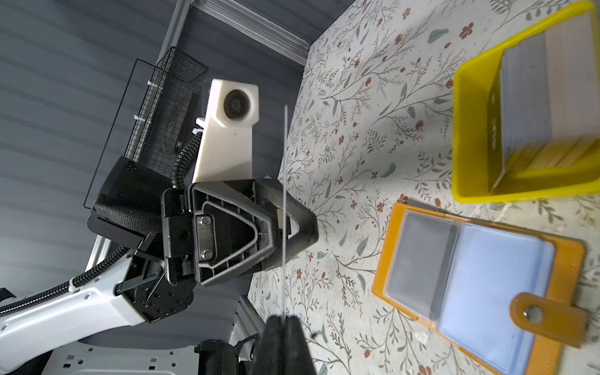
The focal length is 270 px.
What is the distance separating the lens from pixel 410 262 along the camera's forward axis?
0.290 meters

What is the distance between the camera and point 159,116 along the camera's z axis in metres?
0.658

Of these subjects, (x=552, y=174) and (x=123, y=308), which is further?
(x=123, y=308)

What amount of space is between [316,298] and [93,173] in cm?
57.2

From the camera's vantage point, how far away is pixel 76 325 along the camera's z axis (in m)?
0.281

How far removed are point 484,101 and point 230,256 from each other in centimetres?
27.2

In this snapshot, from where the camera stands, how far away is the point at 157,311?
0.278 meters

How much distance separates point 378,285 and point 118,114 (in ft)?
2.209

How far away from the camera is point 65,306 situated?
272 millimetres

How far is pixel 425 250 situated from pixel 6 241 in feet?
2.620

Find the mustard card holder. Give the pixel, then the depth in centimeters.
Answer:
(391,242), 31.7 centimeters

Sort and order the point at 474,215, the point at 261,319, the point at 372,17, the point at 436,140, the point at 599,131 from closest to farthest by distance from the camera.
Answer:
1. the point at 599,131
2. the point at 474,215
3. the point at 436,140
4. the point at 372,17
5. the point at 261,319

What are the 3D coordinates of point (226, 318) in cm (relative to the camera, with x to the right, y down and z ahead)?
(-21.0, 34.5, 75.6)

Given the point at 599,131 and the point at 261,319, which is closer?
the point at 599,131

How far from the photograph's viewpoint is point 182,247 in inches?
7.54

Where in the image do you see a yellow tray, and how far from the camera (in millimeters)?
[469, 131], 255 millimeters

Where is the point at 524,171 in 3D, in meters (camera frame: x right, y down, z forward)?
(0.187, -0.013, 0.233)

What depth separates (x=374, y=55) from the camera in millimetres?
479

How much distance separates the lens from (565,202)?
0.208 m
